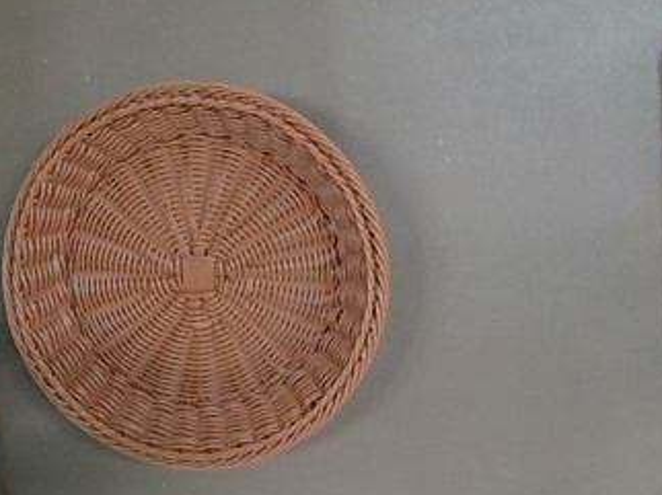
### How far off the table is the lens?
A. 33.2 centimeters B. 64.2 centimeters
B

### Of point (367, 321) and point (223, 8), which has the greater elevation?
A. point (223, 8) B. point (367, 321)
B

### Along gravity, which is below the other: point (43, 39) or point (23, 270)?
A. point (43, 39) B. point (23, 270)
A

